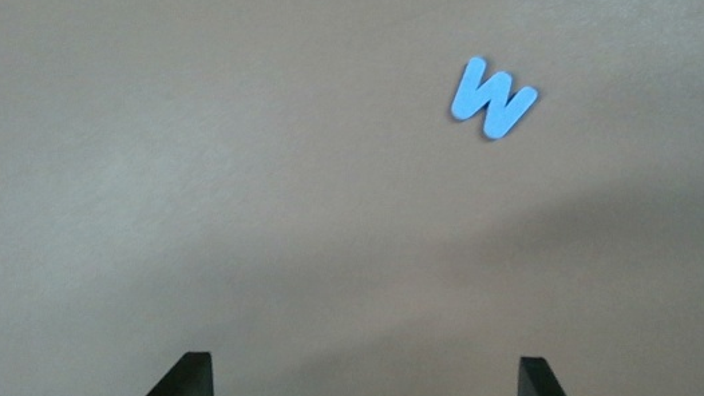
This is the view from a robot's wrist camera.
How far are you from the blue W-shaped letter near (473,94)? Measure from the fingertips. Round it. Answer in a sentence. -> Distance from the claw tips to the blue W-shaped letter near (473,94) is estimated at 0.15 metres.
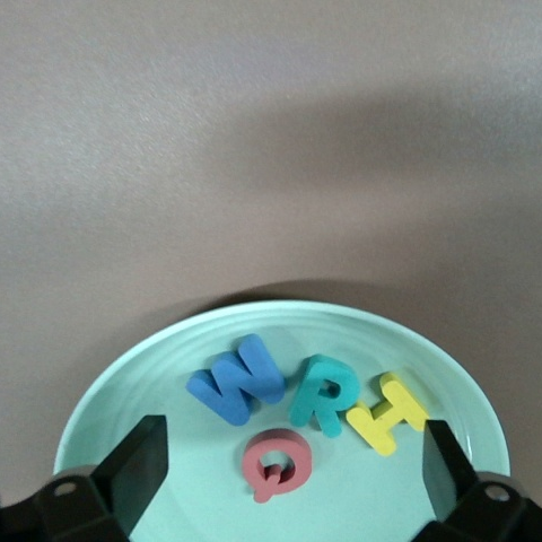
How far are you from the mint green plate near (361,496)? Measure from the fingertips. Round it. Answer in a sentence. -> Distance from the claw tips to the mint green plate near (361,496) is estimated at 0.08 metres.
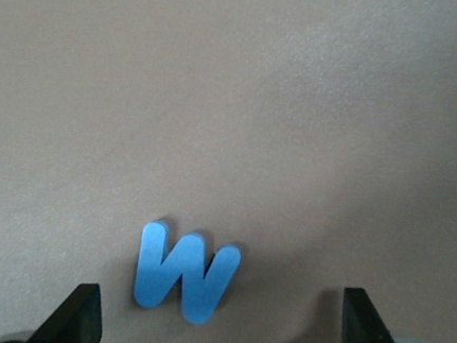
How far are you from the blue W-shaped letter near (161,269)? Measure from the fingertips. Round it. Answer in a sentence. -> Distance from the claw tips to the blue W-shaped letter near (161,269) is estimated at 0.03 metres.
